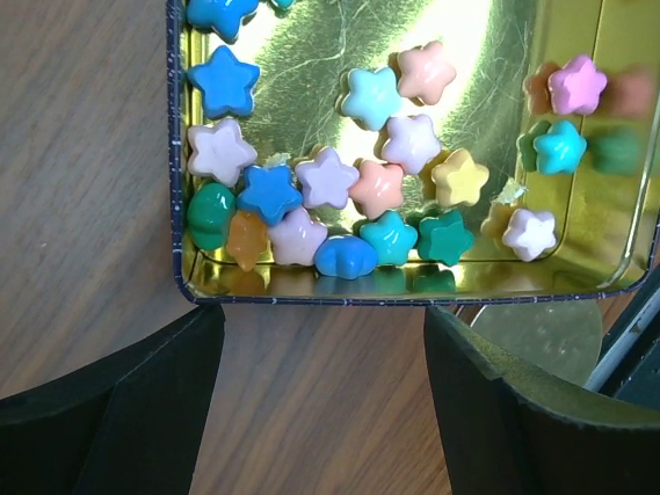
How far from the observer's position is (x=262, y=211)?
6.16 inches

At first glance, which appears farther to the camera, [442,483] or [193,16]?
[442,483]

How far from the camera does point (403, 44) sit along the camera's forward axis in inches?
6.66

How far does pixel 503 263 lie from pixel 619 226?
0.046 meters

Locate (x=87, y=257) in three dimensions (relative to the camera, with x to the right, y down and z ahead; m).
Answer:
(-0.093, 0.004, 0.176)

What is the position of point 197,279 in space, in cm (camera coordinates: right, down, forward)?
(-4.2, 1.0, 14.7)

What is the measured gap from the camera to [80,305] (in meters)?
0.180

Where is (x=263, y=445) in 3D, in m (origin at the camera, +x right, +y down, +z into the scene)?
(-0.031, 0.092, 0.213)

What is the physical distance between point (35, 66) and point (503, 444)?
18.1cm

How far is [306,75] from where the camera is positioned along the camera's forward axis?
166 mm

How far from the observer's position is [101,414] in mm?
75

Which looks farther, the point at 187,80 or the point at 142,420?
the point at 187,80

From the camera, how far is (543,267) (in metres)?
0.189

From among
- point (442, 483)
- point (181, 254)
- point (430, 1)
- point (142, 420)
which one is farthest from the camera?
point (442, 483)

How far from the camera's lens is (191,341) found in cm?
11.9

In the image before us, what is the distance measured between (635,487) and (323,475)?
20.0 cm

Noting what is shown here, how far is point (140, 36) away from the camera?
16.0 centimetres

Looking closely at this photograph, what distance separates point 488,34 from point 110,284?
17.8 centimetres

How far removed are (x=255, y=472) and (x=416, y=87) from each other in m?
0.186

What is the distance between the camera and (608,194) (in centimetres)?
17.5

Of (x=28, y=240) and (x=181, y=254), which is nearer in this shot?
(x=181, y=254)

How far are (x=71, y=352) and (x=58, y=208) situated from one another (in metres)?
0.058

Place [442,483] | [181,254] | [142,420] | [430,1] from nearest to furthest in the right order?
1. [142,420]
2. [181,254]
3. [430,1]
4. [442,483]
